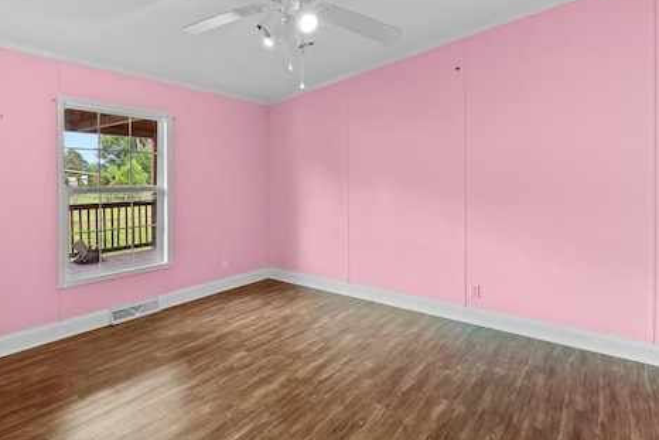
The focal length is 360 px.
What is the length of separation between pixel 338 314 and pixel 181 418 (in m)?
2.07

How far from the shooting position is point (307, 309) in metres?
4.19

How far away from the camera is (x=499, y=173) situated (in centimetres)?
361

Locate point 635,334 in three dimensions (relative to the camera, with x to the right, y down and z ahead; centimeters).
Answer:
(241, 89, 315)

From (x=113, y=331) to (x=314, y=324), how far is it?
195 cm

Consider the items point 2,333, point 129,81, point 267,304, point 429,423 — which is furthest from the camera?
point 267,304

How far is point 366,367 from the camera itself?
296 centimetres

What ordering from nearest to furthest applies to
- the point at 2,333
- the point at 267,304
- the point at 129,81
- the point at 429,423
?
the point at 429,423 → the point at 2,333 → the point at 129,81 → the point at 267,304

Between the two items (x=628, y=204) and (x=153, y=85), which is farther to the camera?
(x=153, y=85)

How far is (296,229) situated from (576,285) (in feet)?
10.5

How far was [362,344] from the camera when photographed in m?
3.35

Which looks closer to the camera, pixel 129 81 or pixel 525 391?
pixel 525 391

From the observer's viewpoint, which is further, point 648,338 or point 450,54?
point 450,54

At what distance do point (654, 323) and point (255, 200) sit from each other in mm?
4336

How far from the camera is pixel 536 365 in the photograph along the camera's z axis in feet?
10.0

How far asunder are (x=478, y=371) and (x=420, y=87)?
2807mm

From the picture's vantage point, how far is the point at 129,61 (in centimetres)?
335

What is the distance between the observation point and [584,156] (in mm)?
3222

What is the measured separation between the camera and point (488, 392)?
2.66m

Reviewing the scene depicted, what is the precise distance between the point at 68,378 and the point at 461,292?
3.54 metres

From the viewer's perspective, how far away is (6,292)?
2902 mm

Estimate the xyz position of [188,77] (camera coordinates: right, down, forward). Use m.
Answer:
(-1.63, -1.65, 3.92)

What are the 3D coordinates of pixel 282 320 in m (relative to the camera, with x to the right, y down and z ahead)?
(-0.52, 1.03, 3.83)
